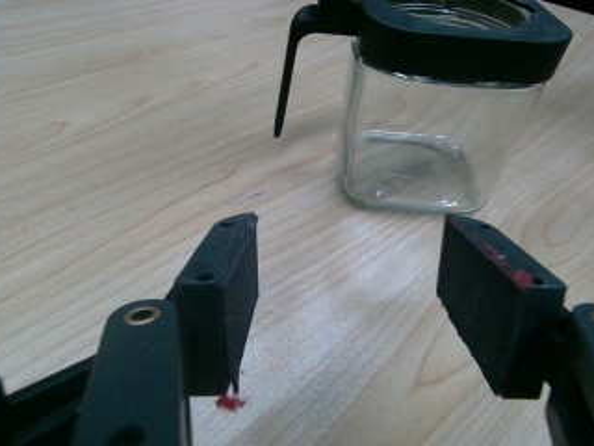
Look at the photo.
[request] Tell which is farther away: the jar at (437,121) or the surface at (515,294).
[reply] jar at (437,121)
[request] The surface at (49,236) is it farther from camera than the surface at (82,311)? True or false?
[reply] True
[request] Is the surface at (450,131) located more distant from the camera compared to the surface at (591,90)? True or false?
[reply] False
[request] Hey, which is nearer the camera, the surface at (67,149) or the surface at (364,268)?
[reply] surface at (364,268)
